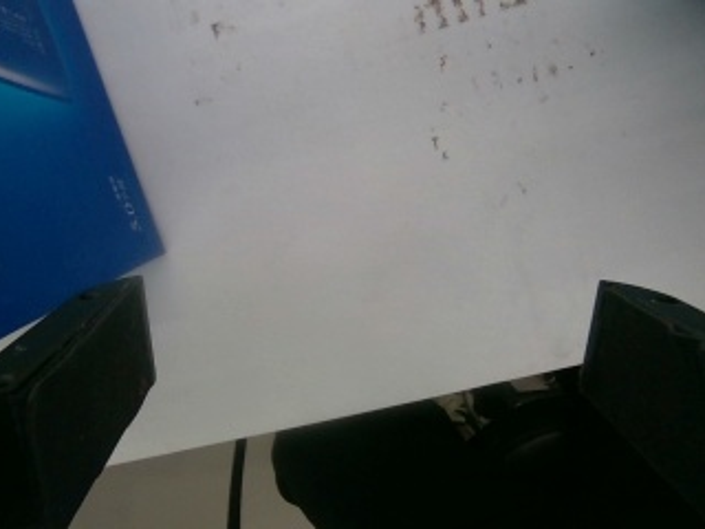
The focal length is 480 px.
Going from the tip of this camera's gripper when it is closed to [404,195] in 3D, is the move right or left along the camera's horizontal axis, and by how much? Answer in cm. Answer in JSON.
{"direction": "right", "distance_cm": 3.0}

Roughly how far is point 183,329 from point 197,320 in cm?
1.1

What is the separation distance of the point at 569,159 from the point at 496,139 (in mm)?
45

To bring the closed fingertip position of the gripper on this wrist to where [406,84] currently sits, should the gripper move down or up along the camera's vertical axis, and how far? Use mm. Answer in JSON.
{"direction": "up", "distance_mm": 113}

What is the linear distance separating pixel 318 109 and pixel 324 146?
0.02 meters

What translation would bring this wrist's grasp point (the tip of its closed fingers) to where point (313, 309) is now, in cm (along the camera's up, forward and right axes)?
(-2.2, 19.8, -2.7)

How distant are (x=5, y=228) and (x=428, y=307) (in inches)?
9.16

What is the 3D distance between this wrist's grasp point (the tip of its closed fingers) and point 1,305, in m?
0.13

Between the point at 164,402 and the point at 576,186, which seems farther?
the point at 164,402

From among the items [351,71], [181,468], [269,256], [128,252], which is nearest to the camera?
[128,252]

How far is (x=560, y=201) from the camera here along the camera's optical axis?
11.80 inches

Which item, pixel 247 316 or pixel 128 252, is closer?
pixel 128 252

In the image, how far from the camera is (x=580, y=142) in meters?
0.29

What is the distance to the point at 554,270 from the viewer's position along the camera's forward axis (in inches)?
12.16

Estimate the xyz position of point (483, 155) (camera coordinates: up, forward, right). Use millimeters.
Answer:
(65, 293, 78)

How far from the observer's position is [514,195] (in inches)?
11.75

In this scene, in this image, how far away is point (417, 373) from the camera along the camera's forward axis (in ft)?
1.06

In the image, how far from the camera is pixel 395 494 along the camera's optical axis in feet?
1.33

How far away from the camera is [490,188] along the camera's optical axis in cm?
29.7

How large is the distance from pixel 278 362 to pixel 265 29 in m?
0.21

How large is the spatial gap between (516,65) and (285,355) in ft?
0.75

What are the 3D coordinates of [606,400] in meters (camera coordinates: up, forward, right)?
(-0.024, 0.088, 0.045)

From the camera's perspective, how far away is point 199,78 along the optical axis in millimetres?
279

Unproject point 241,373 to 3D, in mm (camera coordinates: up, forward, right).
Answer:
(-74, 320, -76)

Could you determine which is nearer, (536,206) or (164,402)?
(536,206)

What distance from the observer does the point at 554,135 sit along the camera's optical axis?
0.29m

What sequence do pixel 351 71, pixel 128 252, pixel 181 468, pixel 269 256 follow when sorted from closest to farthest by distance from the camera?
pixel 128 252
pixel 351 71
pixel 269 256
pixel 181 468
